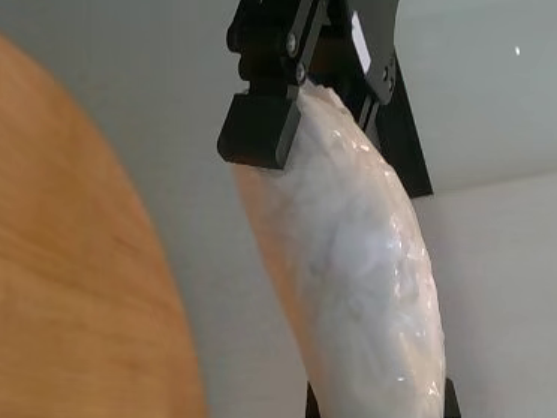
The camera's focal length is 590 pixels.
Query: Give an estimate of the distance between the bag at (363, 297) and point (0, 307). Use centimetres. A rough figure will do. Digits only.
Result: 26
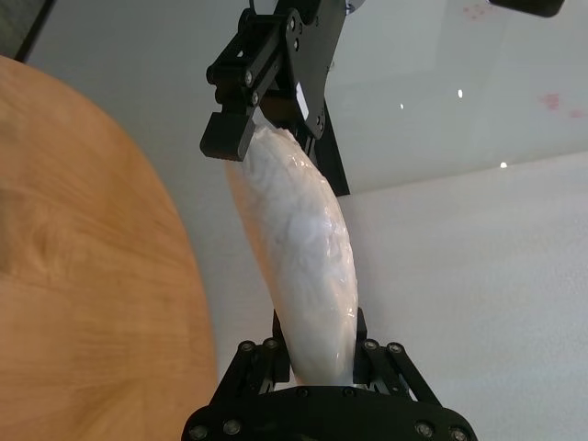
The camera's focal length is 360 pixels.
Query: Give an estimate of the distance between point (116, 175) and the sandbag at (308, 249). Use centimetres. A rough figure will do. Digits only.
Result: 34
